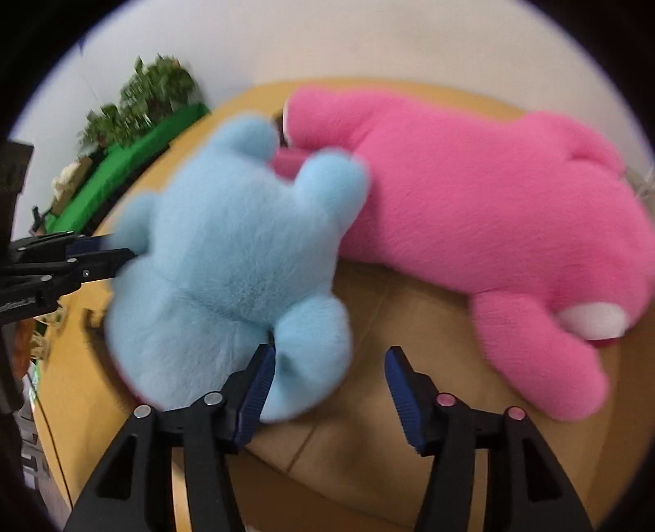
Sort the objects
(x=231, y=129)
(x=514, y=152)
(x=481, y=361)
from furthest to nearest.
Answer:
1. (x=481, y=361)
2. (x=231, y=129)
3. (x=514, y=152)

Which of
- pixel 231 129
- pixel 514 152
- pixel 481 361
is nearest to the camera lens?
pixel 514 152

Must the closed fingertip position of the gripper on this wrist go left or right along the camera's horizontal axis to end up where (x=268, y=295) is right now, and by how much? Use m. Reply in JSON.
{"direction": "left", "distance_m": 0.032}

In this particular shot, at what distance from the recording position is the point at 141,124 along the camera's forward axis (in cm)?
70.9

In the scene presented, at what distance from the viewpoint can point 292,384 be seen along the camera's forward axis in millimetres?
120

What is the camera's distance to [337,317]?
0.132 metres

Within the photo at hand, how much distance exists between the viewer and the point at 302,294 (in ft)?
0.429

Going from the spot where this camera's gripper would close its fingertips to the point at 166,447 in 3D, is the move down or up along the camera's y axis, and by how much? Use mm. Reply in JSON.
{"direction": "down", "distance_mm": 19}

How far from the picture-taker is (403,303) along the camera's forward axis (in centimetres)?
19.0

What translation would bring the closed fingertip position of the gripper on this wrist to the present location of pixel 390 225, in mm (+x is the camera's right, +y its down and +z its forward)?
(36, -71, 18)

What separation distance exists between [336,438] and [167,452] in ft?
0.395

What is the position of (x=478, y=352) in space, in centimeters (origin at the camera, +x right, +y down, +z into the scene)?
(11.0, 5.2, 15.7)

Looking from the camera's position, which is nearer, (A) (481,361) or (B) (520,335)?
(B) (520,335)

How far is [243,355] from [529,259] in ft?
0.546

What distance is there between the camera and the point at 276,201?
0.389ft

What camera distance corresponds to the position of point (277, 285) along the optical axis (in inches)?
4.84

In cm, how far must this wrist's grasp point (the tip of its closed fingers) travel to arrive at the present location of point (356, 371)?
5.3

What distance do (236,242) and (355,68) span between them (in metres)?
0.709

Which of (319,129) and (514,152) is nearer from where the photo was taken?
(514,152)

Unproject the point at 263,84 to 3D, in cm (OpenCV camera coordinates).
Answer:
(-23.0, -68.1, 64.7)

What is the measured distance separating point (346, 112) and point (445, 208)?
10.2 centimetres

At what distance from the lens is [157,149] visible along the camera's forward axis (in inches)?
29.48

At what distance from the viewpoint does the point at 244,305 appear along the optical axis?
120 mm

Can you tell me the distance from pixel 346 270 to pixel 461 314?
0.101 metres

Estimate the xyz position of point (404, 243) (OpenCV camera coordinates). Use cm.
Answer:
(4.6, -2.4, 14.8)

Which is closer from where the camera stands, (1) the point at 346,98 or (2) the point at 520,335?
(2) the point at 520,335

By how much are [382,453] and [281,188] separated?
17.5cm
